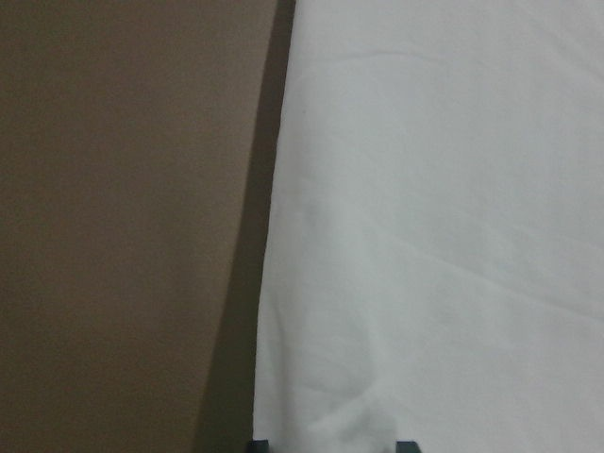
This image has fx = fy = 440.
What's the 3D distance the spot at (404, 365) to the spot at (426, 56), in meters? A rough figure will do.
0.15
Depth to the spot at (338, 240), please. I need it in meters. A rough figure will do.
0.18
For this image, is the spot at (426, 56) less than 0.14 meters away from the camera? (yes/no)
no
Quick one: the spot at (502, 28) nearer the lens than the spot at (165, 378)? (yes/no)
no
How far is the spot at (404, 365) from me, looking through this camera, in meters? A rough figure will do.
0.18
